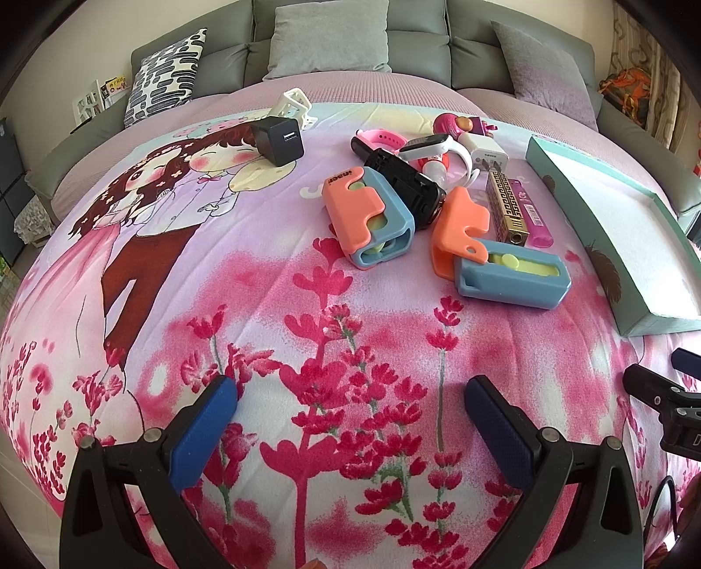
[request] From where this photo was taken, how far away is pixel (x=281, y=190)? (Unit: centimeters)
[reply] 19.3cm
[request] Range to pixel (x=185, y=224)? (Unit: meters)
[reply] 0.175m
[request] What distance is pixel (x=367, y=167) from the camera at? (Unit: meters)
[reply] 0.162m
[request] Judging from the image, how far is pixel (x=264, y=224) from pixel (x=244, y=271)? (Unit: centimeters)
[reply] 4.2cm
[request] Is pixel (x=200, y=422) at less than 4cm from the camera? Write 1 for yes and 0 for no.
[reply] 0
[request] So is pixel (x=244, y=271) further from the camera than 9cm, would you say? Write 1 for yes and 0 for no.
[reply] 1
